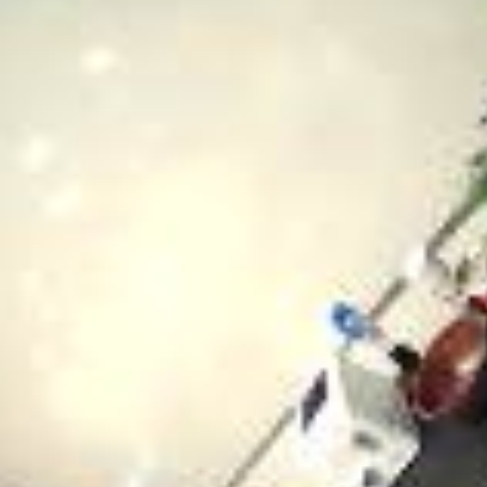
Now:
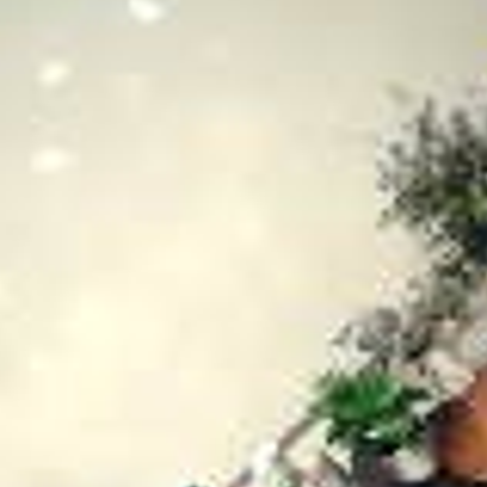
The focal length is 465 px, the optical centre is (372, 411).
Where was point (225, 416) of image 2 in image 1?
[363, 231]
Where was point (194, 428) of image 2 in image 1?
[328, 256]
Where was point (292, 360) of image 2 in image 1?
[429, 159]
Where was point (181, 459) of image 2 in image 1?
[326, 276]
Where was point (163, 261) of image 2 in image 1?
[268, 70]
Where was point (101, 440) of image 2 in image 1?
[230, 284]
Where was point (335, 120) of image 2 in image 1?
out of view
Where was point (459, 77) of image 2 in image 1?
out of view
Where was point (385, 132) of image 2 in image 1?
out of view
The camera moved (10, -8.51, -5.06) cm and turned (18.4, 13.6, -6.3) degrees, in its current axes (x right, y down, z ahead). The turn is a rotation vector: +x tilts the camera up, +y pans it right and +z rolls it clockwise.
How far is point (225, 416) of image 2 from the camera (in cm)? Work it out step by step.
Match in image 1: (363, 231)
Lens distortion: too large to triangulate
Estimated depth ~ 97.2 cm
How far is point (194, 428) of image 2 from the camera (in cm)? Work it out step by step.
Match in image 1: (328, 256)
Lens distortion: too large to triangulate
Estimated depth ~ 98.9 cm
